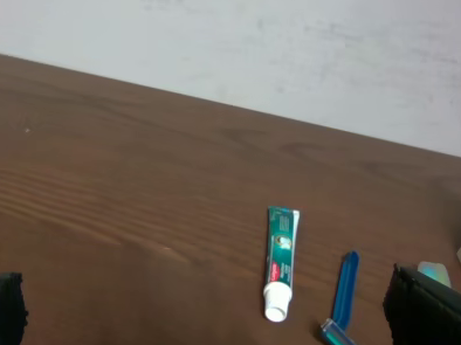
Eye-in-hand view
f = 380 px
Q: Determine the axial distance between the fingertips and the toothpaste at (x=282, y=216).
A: approximately 23.7 cm
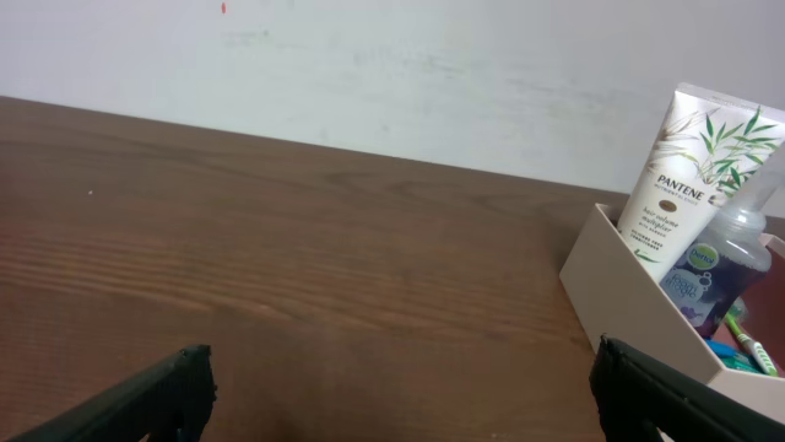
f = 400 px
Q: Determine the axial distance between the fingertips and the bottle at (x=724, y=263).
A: approximately 21.3 cm
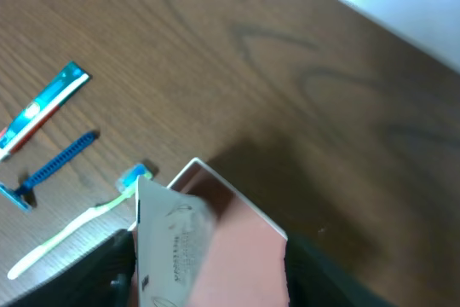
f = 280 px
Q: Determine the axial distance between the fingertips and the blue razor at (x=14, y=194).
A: approximately 17.7 cm
